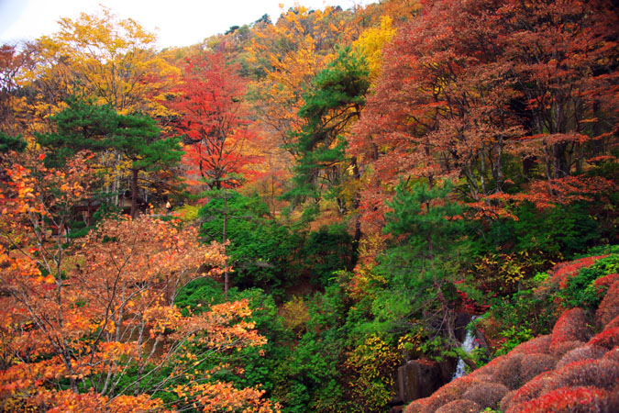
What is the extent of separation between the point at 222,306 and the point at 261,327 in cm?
390

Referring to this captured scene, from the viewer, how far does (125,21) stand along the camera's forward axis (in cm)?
1898

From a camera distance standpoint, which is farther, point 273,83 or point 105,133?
point 273,83

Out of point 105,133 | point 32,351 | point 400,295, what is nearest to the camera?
point 32,351

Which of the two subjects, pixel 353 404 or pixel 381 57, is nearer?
pixel 353 404

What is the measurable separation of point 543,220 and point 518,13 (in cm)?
639

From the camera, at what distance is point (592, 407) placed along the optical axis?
2.79m

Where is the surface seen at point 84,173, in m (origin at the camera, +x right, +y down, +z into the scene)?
(-3.71, -0.55, 5.53)

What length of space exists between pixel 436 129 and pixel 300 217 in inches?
296

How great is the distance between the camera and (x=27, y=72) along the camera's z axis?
17375 mm

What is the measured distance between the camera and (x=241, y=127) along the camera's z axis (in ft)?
68.7

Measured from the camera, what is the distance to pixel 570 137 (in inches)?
366

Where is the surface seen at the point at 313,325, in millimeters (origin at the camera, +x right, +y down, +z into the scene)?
(137, 4419, 12453)

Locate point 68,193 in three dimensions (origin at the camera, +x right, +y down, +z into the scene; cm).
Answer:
(-380, -21, 528)

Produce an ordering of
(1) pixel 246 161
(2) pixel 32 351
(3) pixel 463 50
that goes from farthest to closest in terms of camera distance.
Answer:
(1) pixel 246 161 > (3) pixel 463 50 > (2) pixel 32 351

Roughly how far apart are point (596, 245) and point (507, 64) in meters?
5.85

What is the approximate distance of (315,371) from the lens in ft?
35.2

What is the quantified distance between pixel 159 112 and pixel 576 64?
2047cm

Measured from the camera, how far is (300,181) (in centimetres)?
1586

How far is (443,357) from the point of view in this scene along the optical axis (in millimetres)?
9180

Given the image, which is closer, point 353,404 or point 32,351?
point 32,351

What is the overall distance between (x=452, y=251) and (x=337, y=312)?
6037mm

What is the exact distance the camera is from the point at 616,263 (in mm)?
7023
